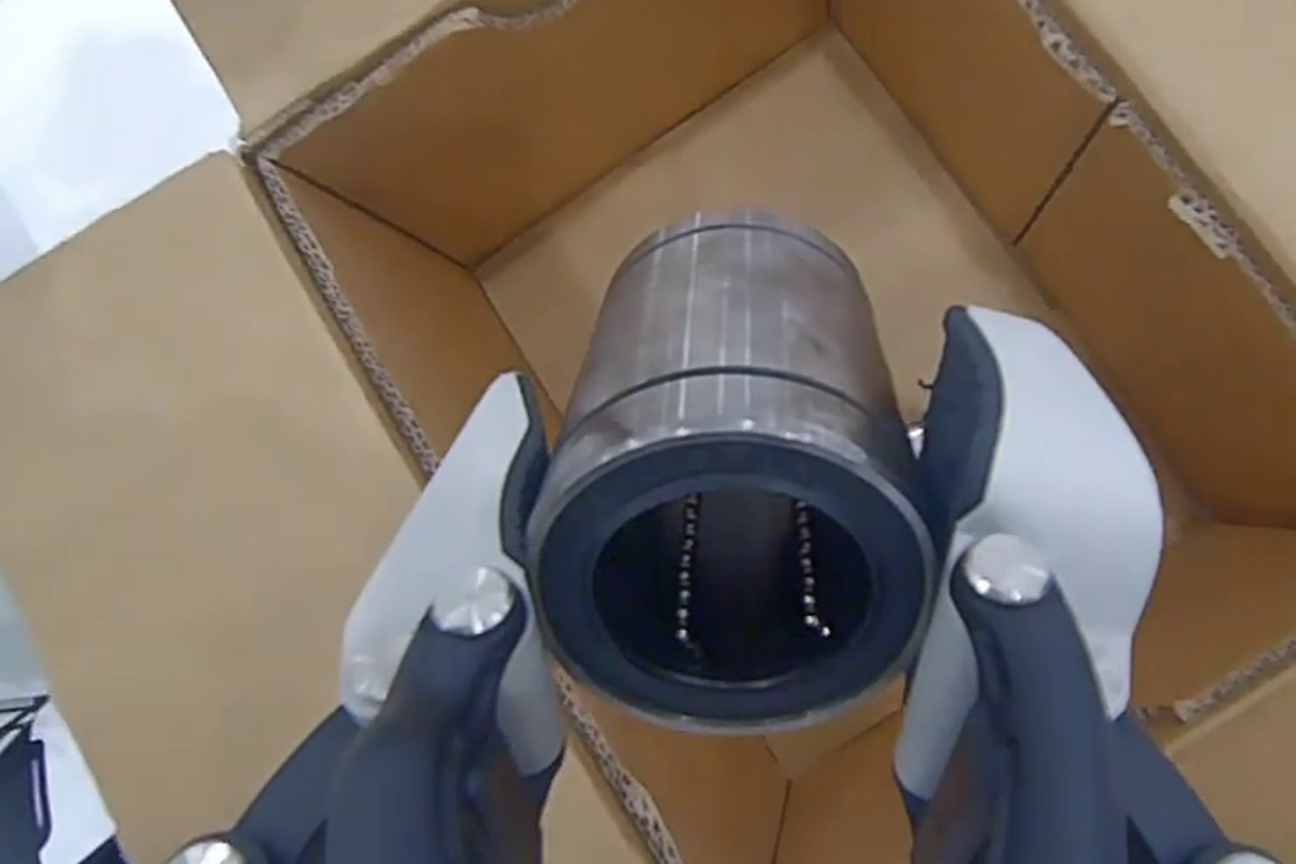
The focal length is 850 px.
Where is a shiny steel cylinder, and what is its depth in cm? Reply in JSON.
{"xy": [730, 547], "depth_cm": 11.0}
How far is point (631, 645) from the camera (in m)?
0.100
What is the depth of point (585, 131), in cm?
37.3
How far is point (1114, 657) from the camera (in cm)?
8.3
